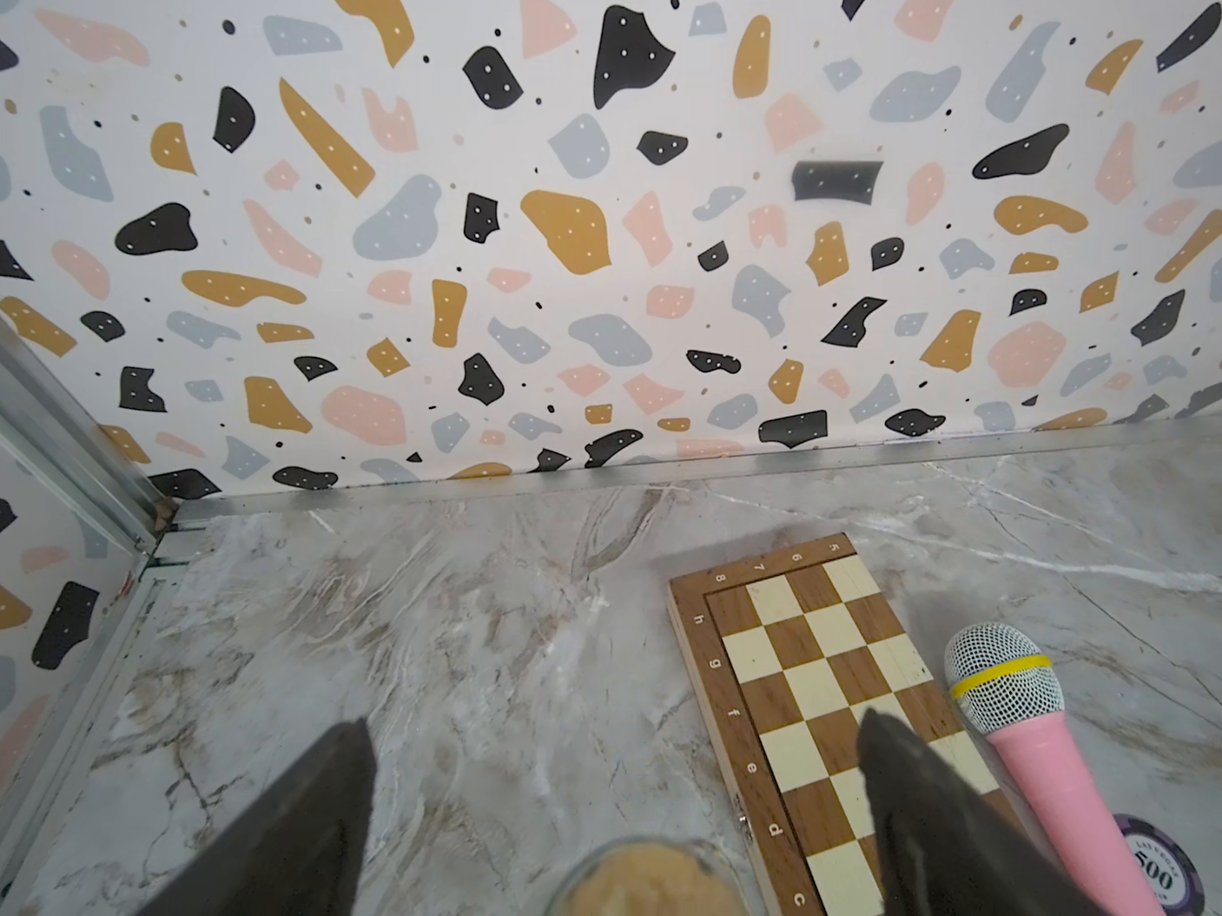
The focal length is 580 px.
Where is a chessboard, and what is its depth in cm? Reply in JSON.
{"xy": [798, 653], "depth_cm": 32.5}
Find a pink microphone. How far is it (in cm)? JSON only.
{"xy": [1007, 689], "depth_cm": 29.2}
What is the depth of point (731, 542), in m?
0.413
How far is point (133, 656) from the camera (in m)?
0.384
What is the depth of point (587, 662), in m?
0.360
